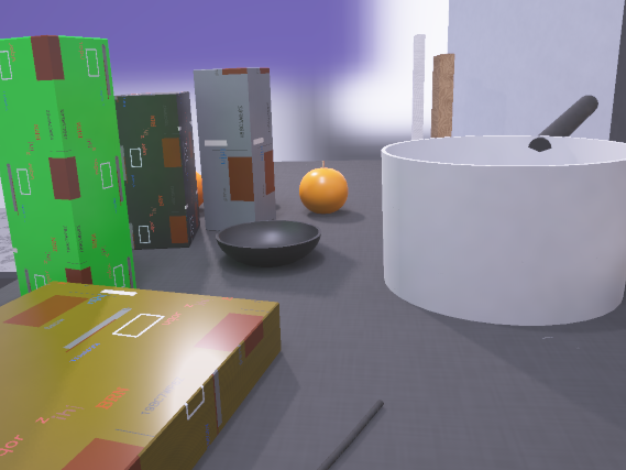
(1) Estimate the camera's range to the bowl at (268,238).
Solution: 61.3 cm
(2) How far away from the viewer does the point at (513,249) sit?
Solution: 40.0 cm
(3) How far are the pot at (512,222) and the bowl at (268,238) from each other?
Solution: 28.5 cm
